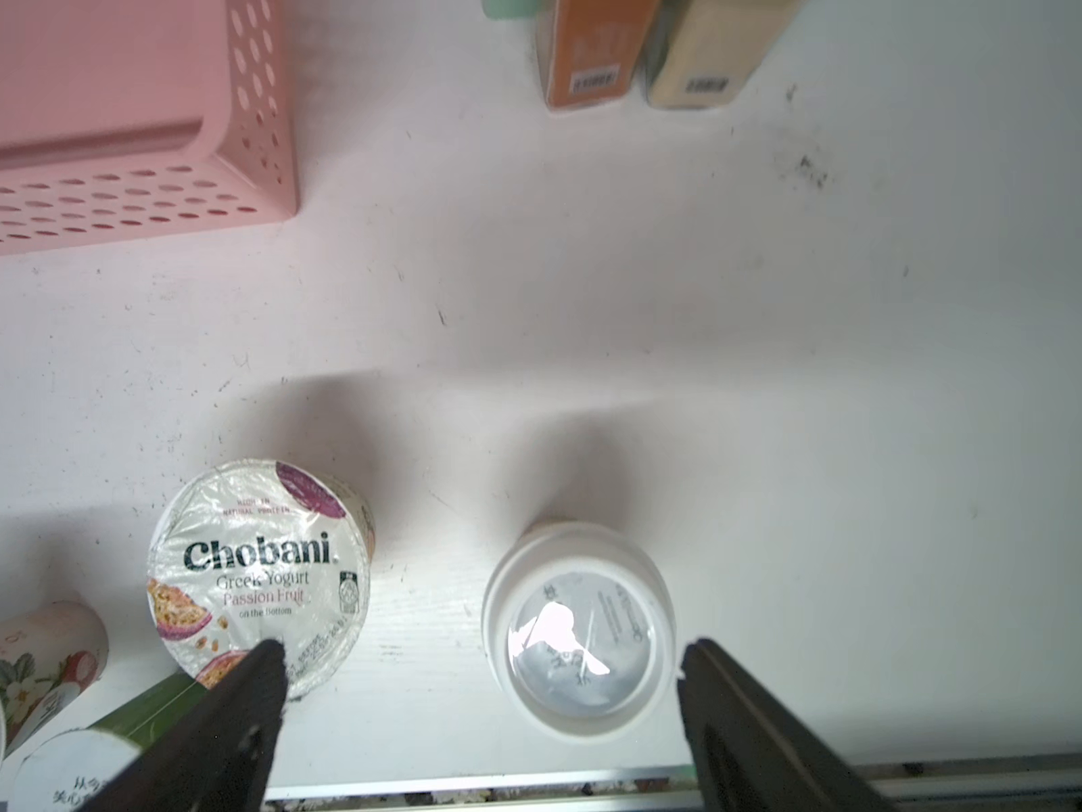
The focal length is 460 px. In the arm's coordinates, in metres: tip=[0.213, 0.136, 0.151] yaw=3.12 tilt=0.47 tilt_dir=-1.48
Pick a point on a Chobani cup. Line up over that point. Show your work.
Chobani cup: at (266, 534)
Going straight down, the gripper lands at: (498, 507)
Offset right in the image ~ -0.097 m
Offset up in the image ~ -0.001 m
Image right, in the arm's axes = (cos(yaw), sin(yaw)) = (cos(3.12), sin(3.12)) = (-1.000, 0.022)
Image up, in the arm's axes = (-sin(yaw), cos(yaw)) = (-0.022, -1.000)
Move = offset right * image right + offset up * image up = -0.097 * (-1.000, 0.022) + (-0.001) * (-0.022, -1.000) = (0.097, -0.001) m
New position = tip + move = (0.213, 0.136) + (0.097, -0.001) = (0.310, 0.135) m
Distance to move = sqrt(0.097**2 + (-0.001)**2) = 0.097 m
Lined up to begin with (within 0.02 m)? 0.097 >= 0.02, so no
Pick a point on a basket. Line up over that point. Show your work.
Basket: at (40, 125)
Going straight down, the gripper lands at: (498, 507)
Offset right in the image ~ -0.251 m
Offset up in the image ~ 0.190 m
Image right, in the arm's axes = (cos(yaw), sin(yaw)) = (cos(3.12), sin(3.12)) = (-1.000, 0.022)
Image up, in the arm's axes = (-sin(yaw), cos(yaw)) = (-0.022, -1.000)
Move = offset right * image right + offset up * image up = -0.251 * (-1.000, 0.022) + 0.190 * (-0.022, -1.000) = (0.247, -0.196) m
New position = tip + move = (0.213, 0.136) + (0.247, -0.196) = (0.460, -0.060) m
Distance to move = sqrt(0.247**2 + (-0.196)**2) = 0.315 m
Lined up to begin with (within 0.02 m)? 0.315 >= 0.02, so no
